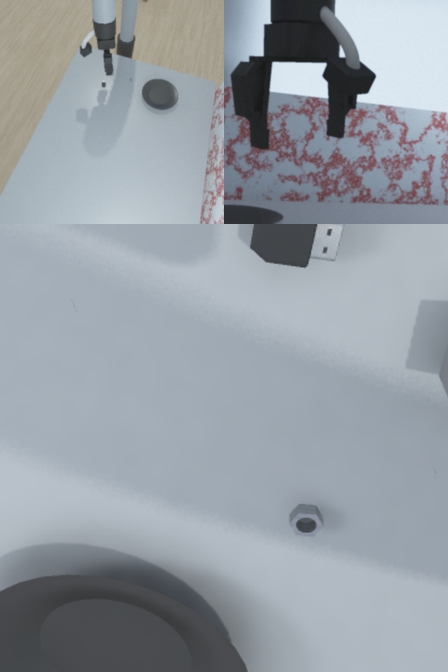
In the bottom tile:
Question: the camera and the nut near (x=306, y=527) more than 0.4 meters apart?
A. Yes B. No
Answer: B

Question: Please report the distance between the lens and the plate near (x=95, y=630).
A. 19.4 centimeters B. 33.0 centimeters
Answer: B

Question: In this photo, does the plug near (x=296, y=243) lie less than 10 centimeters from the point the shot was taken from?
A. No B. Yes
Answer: A

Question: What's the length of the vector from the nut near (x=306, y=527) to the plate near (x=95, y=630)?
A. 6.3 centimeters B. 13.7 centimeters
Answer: B

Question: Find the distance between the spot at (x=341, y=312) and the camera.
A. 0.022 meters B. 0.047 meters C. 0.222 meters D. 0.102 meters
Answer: C

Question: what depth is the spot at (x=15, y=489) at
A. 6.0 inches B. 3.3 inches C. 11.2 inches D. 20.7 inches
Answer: C

